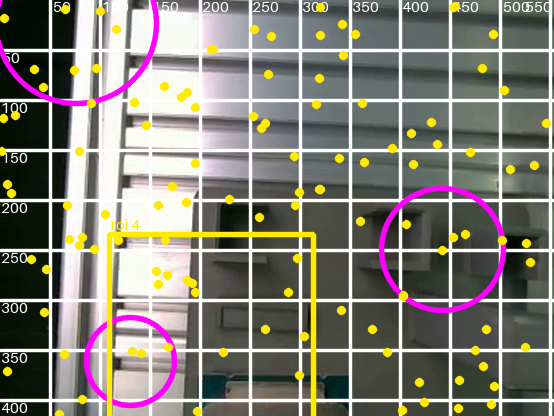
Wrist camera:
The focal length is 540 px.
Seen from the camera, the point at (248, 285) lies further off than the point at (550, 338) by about 13 cm.
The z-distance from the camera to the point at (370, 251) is 35 cm.
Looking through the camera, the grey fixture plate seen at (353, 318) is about 34 cm away.
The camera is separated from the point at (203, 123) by 36 cm.
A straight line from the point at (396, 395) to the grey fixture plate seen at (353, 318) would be 6 cm long.
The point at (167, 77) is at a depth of 36 cm.
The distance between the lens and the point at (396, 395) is 34 cm.
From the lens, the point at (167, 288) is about 34 cm away.
